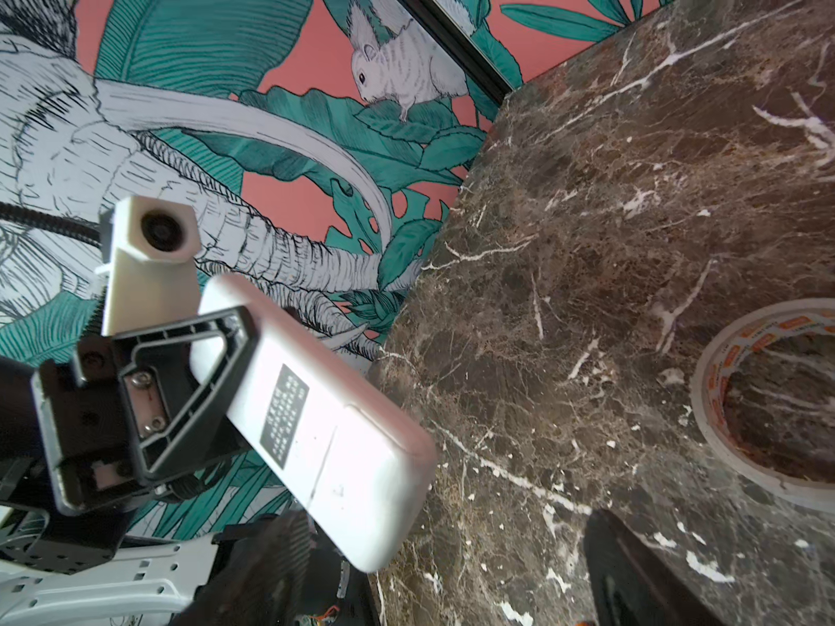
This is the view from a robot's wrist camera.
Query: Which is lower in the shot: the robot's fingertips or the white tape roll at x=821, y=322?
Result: In the shot, the robot's fingertips appear lower than the white tape roll at x=821, y=322.
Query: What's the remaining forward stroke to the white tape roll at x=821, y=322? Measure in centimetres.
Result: I'd say 9.4 cm.
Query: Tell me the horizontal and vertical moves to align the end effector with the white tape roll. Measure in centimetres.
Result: Correction is 19.2 cm right and 1.0 cm up.
